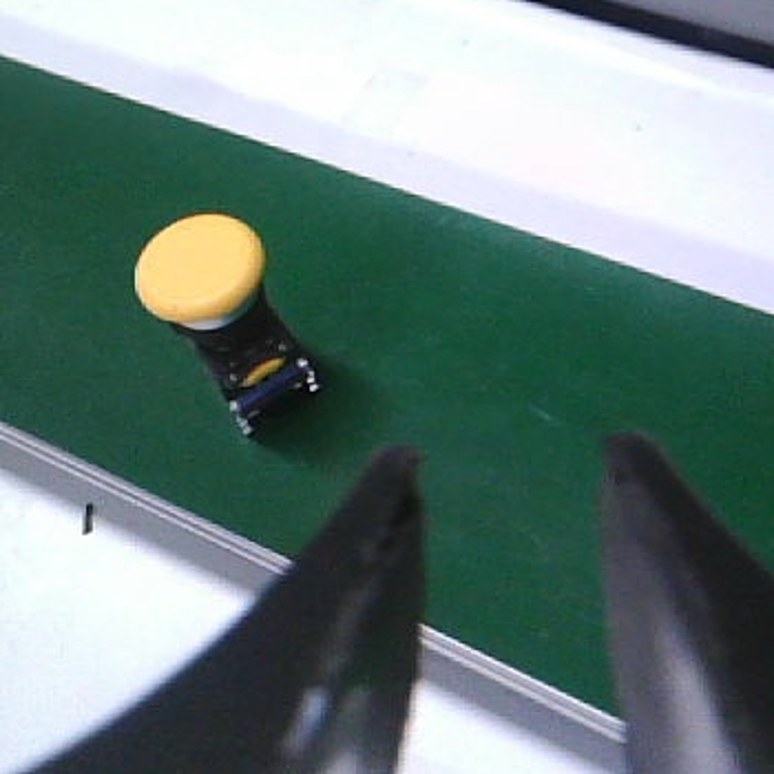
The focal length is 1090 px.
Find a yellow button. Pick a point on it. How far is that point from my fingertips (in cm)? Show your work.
Where the fingertips would meet: at (534, 525), depth ≈ 11.7 cm
Yellow button: at (200, 268), depth ≈ 32.5 cm
Ahead = object depth - fingertip depth = 32.5 - 11.7 = 20.8 cm
Right of the fingertips ≈ -9.4 cm
Down from the fingertips ≈ -1.9 cm
Distance = sqrt(ahead^2 + right^2 + down^2) = sqrt(20.8^2 + (-9.4)^2 + (-1.9)^2) = 22.9 cm
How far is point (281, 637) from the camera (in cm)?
7.6
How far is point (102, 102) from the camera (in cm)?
48.0
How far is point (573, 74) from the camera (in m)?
0.567
